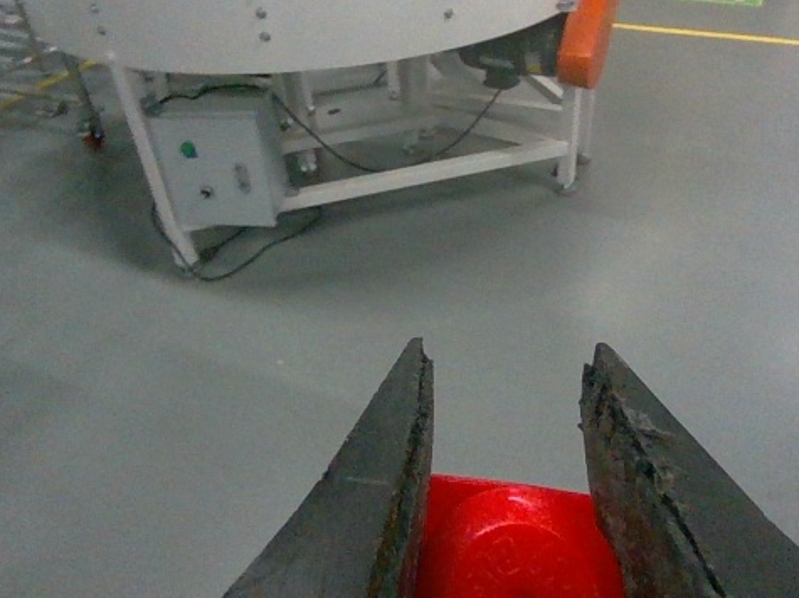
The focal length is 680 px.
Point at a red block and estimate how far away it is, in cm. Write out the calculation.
Location: (510, 545)
Opposite edges: (424, 536), (604, 536)
Apparent size = 604 − 424 = 180 px
Actual size ≈ 2.2 cm
Depth = focal length × actual size ÷ apparent size = 680 × 2.2 ÷ 180 = 8.3 cm
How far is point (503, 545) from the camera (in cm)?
8.1
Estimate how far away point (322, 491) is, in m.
0.070
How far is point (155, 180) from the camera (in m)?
1.650
